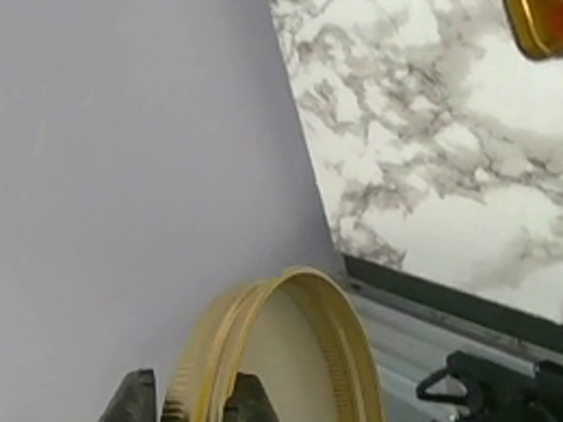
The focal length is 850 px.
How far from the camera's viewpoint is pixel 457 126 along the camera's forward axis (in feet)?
1.763

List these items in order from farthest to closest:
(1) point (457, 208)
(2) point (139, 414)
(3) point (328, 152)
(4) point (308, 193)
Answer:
(4) point (308, 193) → (3) point (328, 152) → (1) point (457, 208) → (2) point (139, 414)

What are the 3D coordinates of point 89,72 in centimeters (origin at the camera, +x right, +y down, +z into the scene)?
(-15.4, -11.0, 68.2)

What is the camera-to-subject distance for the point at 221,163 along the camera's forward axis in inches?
29.13

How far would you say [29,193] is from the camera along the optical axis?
672mm

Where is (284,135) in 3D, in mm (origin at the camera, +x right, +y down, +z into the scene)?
(2, -66, 762)

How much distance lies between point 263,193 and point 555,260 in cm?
31.7

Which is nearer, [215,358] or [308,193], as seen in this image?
[215,358]

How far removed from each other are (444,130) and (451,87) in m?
0.031

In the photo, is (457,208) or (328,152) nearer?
(457,208)

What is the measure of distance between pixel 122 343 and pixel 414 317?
0.812ft

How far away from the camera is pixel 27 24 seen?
0.657 metres

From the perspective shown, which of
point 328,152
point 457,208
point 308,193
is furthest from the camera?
point 308,193

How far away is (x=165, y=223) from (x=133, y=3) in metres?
0.182

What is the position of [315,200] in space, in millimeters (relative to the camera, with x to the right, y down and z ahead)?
(30, -9, 783)

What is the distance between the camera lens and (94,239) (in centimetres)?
69.9

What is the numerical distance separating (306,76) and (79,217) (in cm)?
21.6

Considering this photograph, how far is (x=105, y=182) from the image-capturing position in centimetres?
69.7

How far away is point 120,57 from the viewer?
2.269 ft

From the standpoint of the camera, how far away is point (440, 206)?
0.586m

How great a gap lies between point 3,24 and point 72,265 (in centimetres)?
19.5

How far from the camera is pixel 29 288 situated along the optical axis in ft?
2.229

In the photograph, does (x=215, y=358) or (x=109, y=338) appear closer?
(x=215, y=358)
